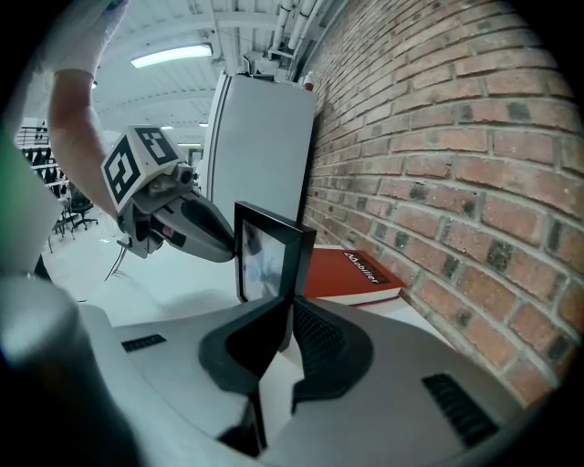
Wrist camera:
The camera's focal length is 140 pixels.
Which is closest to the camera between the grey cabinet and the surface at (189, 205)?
the surface at (189, 205)
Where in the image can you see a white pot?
There isn't a white pot in this view.
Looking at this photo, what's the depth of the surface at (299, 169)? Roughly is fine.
73cm
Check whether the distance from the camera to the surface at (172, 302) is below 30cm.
yep
